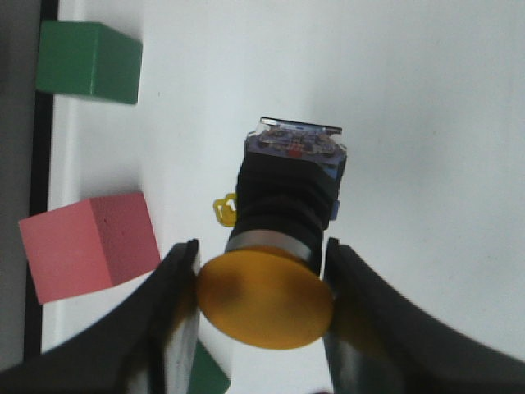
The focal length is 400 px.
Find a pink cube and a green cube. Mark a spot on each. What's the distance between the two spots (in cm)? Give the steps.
Pink cube: at (90, 245), depth ≈ 25.8 cm
Green cube: at (88, 59), depth ≈ 26.8 cm
Offset across the image ≈ 12.2 cm
Depth offset = 26.8 - 25.8 = 1.0 cm
Distance = √(offset across the image² + depth offset²) = √(12.2² + 1.0²) = 12.2 cm
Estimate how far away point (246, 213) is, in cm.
12.2
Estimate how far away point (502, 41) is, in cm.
24.0
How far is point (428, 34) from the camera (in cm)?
25.2
